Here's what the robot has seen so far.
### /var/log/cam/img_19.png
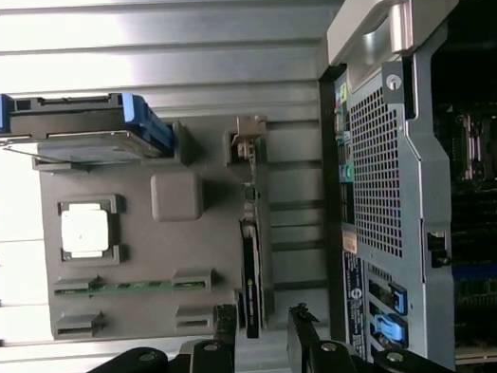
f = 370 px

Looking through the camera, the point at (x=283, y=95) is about 37.0 cm away.
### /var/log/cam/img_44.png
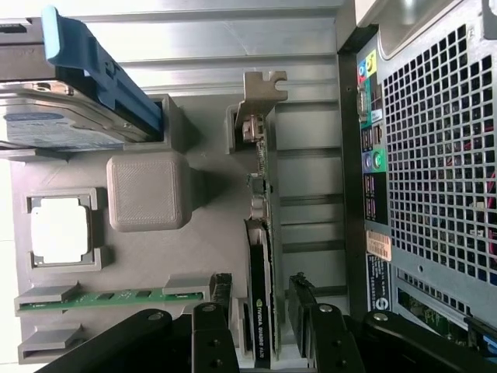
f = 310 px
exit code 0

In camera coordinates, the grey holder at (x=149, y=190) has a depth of 11.0 cm.
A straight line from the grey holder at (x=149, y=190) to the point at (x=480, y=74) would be 13.9 cm long.
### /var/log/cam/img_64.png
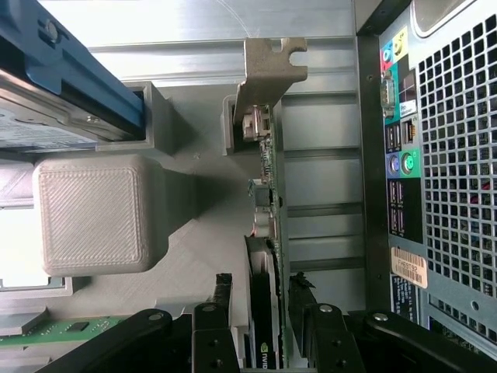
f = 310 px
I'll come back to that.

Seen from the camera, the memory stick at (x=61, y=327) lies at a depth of 19.6 cm.
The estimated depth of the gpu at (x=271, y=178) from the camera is 13.7 cm.
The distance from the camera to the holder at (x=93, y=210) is 7.0 cm.
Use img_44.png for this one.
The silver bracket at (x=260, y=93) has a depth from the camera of 13.1 cm.
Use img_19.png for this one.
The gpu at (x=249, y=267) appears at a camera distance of 28.5 cm.
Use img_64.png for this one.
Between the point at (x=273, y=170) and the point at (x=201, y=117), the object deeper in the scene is the point at (x=201, y=117).
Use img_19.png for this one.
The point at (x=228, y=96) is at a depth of 36.8 cm.
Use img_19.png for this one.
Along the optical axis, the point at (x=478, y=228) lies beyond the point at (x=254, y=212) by 6.6 cm.
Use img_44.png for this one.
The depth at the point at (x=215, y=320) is 9.5 cm.
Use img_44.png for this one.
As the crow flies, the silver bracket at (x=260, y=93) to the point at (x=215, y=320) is 9.1 cm.
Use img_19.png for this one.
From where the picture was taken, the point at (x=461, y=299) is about 35.5 cm away.
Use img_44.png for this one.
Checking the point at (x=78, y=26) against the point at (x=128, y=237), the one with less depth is the point at (x=78, y=26).
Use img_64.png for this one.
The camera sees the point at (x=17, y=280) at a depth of 19.2 cm.
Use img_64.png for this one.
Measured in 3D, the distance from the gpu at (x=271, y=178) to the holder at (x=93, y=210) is 8.2 cm.
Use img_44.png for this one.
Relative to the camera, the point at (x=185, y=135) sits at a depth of 25.1 cm.
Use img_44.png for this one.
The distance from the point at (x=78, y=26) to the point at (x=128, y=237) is 18.2 cm.
